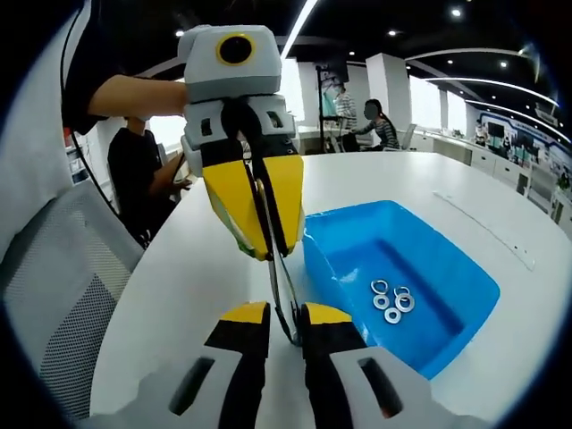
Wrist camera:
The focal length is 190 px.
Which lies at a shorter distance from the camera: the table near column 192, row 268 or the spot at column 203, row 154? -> the spot at column 203, row 154
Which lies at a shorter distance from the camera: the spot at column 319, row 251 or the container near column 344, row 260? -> the spot at column 319, row 251
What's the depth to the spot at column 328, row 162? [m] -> about 0.589 meters
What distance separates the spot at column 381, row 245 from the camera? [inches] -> about 8.0 inches
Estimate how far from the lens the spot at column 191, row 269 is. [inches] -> about 7.9 inches
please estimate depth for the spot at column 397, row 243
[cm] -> about 18.9 centimeters
